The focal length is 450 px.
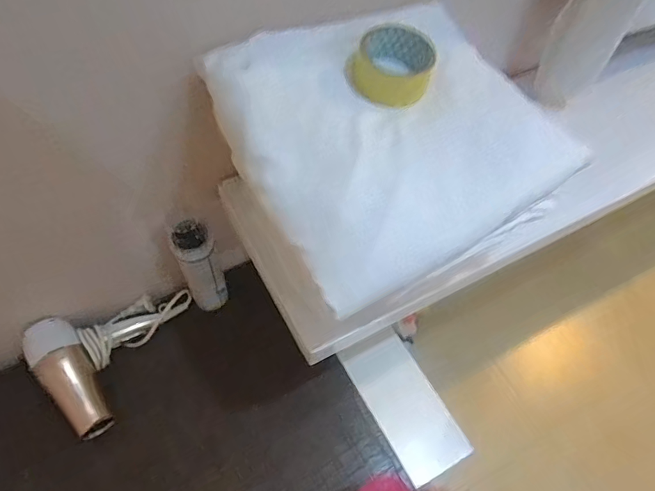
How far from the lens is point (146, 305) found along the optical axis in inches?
32.33

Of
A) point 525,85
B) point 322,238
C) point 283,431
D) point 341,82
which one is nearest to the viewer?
point 322,238

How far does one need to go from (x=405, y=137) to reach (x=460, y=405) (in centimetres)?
127.0

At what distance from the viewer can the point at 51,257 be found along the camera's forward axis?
28.89 inches

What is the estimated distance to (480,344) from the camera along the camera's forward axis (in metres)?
1.492

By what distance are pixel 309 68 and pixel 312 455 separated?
59.2 cm

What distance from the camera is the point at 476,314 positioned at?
146.6 cm

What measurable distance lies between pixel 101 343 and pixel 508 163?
0.675m

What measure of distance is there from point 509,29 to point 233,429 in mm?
839

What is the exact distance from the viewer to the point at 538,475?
141.1 cm

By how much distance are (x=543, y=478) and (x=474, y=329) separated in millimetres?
511

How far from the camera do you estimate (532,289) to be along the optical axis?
1.425m

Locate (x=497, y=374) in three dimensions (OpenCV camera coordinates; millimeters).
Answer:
(550, 418, 1437)

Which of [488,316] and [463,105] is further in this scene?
[488,316]

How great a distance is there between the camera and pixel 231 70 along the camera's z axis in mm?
494

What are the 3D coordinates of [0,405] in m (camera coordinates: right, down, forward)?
(-0.547, 0.267, 0.735)

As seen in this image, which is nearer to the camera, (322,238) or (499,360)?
(322,238)

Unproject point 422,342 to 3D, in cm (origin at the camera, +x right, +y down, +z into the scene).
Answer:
(32.2, 32.9, 151.6)

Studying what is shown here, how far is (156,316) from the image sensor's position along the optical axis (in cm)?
81.6

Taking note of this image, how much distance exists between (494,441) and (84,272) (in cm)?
135.5

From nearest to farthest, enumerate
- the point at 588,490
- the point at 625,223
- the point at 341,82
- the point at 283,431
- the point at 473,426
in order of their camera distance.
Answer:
the point at 341,82 → the point at 283,431 → the point at 625,223 → the point at 588,490 → the point at 473,426

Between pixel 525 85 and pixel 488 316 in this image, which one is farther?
pixel 488 316

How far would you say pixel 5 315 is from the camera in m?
0.723
